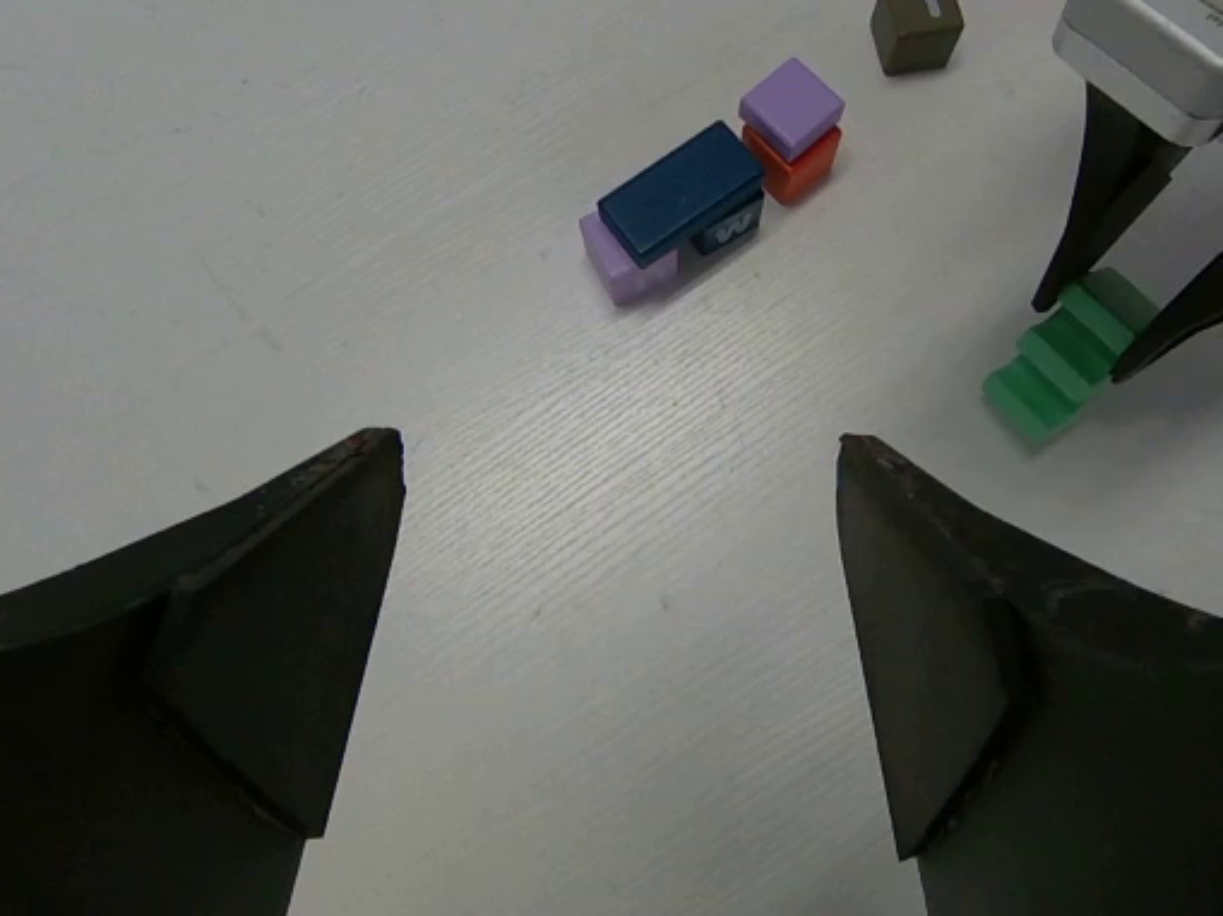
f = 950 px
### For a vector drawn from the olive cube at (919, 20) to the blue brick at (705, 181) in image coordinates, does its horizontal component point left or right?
left

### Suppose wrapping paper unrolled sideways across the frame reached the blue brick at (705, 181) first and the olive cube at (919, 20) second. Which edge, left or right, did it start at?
left

